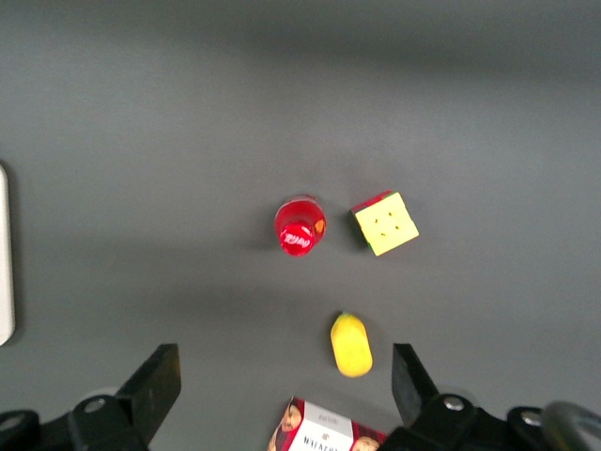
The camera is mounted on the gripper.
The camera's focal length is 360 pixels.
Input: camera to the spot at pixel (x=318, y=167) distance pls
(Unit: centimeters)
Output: The camera is 46.3 centimeters from the spot at pixel (x=318, y=167).
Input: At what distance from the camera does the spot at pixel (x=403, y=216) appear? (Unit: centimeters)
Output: Around 41.5 centimeters.
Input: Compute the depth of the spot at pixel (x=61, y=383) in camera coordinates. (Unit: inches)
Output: I'd say 20.2 inches.
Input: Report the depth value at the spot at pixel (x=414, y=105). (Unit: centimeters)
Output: Estimated at 44.9 centimeters.
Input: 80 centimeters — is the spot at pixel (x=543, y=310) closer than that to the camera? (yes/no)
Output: Yes.
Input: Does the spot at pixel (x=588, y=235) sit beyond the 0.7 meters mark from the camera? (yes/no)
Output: No.
